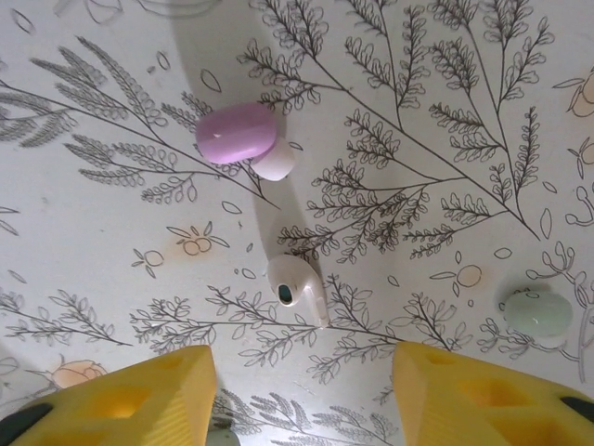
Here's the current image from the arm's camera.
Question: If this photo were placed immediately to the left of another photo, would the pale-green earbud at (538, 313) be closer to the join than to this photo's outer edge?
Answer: yes

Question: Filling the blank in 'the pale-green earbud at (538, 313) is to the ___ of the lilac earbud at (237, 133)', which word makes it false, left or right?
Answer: left

